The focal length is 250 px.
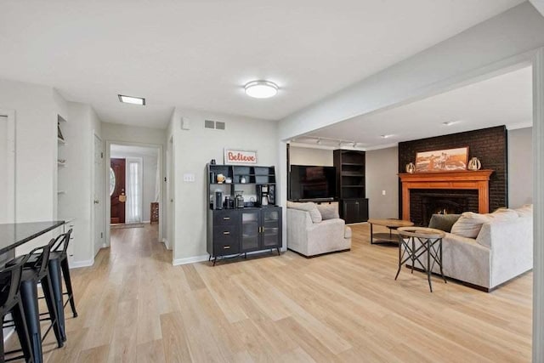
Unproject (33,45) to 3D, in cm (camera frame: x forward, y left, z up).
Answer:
(216, 210, 120)

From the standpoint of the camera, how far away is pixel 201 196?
4133mm

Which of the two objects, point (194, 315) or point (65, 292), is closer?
point (194, 315)

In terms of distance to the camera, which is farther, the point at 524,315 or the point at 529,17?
the point at 524,315

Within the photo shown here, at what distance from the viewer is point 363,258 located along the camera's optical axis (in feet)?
13.9

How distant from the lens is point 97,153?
4.46 m

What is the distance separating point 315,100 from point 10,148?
3.86m

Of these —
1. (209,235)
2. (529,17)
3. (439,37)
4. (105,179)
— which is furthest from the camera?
(105,179)

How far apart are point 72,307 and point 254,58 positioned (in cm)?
296

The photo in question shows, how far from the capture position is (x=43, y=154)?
3008 millimetres

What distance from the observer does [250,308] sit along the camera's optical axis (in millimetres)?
2525

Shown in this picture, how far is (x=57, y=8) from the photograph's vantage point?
172cm

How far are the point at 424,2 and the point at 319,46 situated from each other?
819mm

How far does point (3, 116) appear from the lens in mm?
2857

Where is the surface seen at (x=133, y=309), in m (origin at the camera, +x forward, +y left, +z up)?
(2.50, 1.40, -1.31)

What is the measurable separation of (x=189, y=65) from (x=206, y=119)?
5.33ft

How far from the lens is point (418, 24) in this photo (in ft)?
6.27

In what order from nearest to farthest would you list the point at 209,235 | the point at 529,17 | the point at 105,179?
the point at 529,17
the point at 209,235
the point at 105,179

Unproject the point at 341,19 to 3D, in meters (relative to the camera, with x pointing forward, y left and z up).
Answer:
(1.87, -0.53, 1.23)

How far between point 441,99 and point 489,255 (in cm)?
218

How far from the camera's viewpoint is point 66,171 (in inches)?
146

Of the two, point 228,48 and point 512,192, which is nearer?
point 228,48

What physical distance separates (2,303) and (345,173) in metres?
7.56
